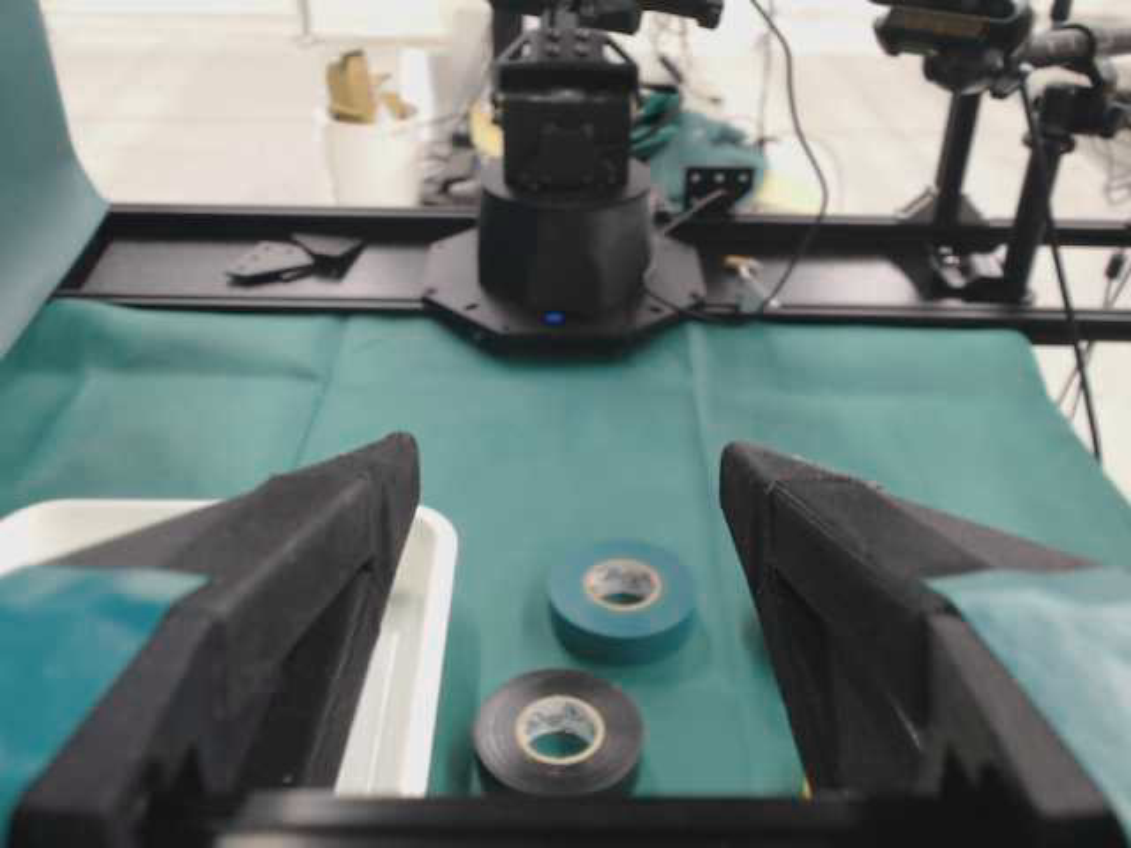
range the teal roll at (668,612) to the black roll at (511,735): 11 cm
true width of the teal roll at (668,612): 7 cm
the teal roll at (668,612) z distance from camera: 54 cm
